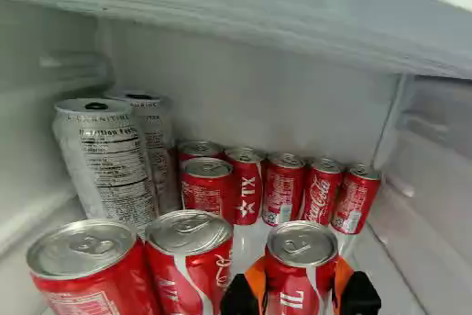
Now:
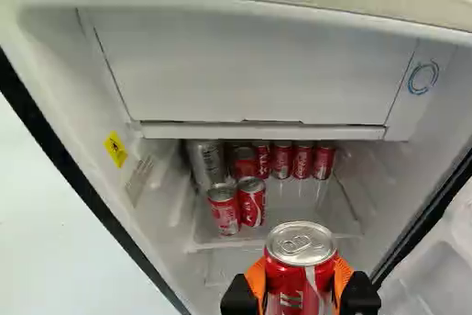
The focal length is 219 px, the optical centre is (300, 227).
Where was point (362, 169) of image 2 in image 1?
[455, 217]
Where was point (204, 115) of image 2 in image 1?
out of view
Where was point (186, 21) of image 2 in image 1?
out of view
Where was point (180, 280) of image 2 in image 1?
out of view
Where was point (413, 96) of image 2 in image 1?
out of view
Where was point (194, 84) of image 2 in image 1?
out of view
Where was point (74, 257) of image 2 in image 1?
out of view
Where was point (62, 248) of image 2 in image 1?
out of view
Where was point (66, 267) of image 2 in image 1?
out of view
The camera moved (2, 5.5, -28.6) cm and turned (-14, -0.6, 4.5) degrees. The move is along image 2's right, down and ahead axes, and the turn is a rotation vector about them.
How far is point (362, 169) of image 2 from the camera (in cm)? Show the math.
Match in image 1: (455, 217)
Lens distortion: small
Corrected for the turn = (455, 217) rotated by (14, 0.6, -4.5) degrees = (463, 148)
Disparity in x = 463 - 362 = 101 px
Pixels from centre = 463 - 300 = 163 px
Depth = (focal length * move right - pixels from centre * move ahead) / disparity = (219 * 2 - 163 * (-28.6)) / 101 = (438 - (-4661.8)) / 101 = 5099.8 / 101 = 50.5 cm
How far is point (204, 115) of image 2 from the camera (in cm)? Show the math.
Match in image 1: out of view, so can't triangulate
Estimated depth ≈ 26.6 cm
